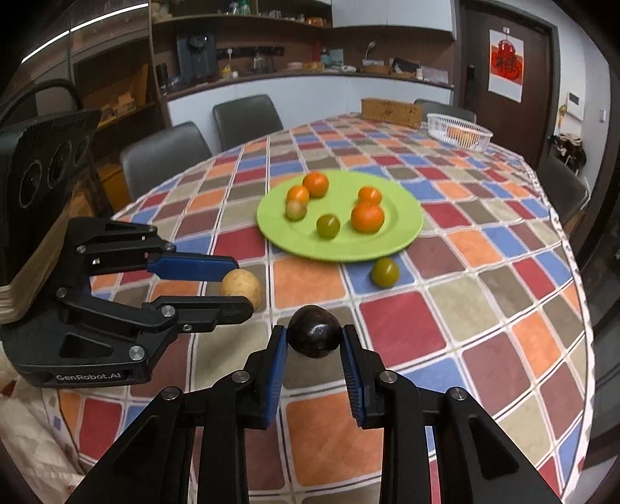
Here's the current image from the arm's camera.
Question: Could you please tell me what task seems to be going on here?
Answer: Grippers seem to be picking up small round items, perhaps to sort them or place them on the plate.

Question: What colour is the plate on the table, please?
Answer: The plate is green.

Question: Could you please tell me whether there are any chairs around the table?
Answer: Yes, there are chairs around the table.

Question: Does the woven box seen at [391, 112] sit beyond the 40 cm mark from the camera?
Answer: Yes.

